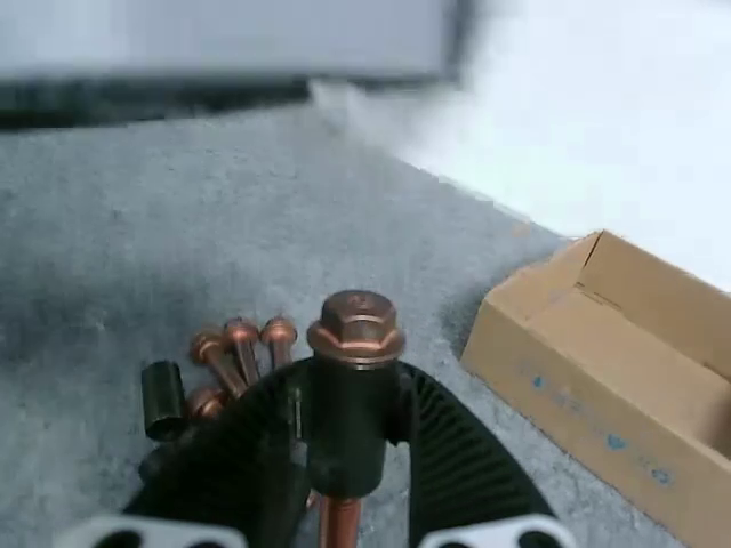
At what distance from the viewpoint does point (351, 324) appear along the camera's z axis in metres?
0.097

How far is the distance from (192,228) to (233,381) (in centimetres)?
15.5

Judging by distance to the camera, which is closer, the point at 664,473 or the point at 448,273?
the point at 664,473

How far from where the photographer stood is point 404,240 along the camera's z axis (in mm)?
411

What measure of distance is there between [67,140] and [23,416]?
289 millimetres

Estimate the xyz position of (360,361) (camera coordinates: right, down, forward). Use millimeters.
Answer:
(-4, 16, 97)

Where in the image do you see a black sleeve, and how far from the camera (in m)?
(345, 438), 0.106 m

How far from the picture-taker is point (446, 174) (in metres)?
0.523

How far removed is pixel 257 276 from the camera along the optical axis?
0.336m

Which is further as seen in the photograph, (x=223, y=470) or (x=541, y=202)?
(x=541, y=202)

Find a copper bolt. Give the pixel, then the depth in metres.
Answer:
[360, 325], 0.098 metres

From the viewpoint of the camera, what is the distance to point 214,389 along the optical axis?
24.4 cm

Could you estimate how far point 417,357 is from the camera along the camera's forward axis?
303 millimetres

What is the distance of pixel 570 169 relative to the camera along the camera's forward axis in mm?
453

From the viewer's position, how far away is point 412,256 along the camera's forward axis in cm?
39.4

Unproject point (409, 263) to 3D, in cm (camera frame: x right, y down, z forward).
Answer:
(2.2, -0.8, 38.5)

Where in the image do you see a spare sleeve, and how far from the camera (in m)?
[163,400], 0.231 m

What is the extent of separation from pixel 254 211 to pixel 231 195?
2.9cm

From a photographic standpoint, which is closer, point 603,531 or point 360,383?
point 360,383
